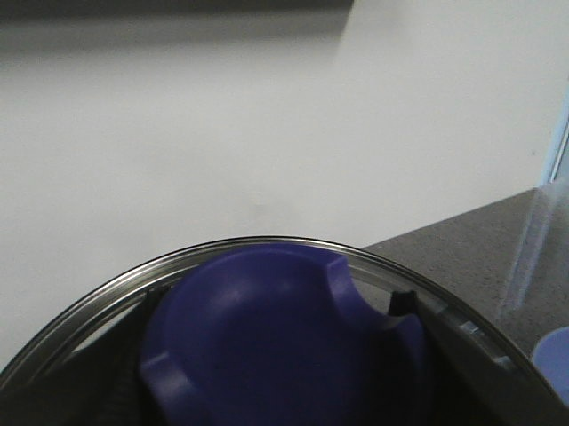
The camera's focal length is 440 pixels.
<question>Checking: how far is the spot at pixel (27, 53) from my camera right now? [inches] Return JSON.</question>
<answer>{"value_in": 11.1}</answer>
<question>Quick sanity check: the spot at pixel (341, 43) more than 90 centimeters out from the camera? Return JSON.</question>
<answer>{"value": false}</answer>
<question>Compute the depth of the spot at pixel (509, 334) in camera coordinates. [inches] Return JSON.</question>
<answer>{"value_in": 17.2}</answer>
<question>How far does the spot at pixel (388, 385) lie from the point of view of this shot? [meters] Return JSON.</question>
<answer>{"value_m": 0.094}</answer>
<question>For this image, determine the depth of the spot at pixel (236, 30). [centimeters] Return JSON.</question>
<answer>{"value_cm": 34.2}</answer>
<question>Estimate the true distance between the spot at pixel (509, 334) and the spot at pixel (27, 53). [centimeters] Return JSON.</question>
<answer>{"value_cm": 47.4}</answer>
